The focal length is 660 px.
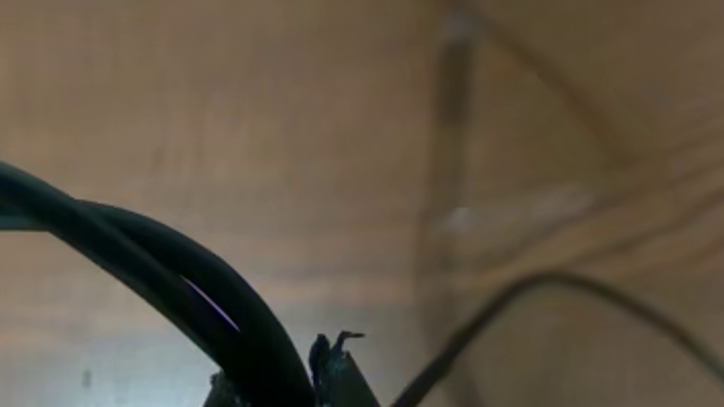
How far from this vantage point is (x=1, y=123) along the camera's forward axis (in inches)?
13.77

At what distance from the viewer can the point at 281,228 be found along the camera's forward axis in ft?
1.218

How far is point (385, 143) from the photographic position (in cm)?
37.7

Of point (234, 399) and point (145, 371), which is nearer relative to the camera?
point (234, 399)

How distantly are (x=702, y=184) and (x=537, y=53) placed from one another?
118 millimetres

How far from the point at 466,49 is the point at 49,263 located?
26.5 centimetres

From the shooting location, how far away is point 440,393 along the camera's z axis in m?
0.384

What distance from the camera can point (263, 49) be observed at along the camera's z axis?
0.367 metres

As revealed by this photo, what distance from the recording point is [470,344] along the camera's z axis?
0.386 metres

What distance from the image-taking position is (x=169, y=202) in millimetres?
363

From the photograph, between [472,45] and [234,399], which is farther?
[472,45]

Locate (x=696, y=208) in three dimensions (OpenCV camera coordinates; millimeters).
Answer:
(186, 2, 400)

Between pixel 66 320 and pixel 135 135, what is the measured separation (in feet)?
0.368

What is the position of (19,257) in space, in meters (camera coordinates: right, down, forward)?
(-0.194, 0.031, 0.353)

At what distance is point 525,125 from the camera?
0.387m

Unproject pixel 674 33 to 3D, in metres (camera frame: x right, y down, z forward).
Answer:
(0.174, -0.097, 0.396)

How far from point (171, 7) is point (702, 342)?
35.4 cm

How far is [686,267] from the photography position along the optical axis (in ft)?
1.311

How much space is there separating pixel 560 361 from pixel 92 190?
281 millimetres

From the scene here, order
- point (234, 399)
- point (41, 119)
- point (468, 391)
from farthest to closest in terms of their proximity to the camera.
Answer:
point (468, 391), point (41, 119), point (234, 399)

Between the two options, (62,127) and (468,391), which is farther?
(468,391)

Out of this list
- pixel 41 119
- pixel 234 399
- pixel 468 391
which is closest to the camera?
pixel 234 399

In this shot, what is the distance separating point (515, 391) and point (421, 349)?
58 mm
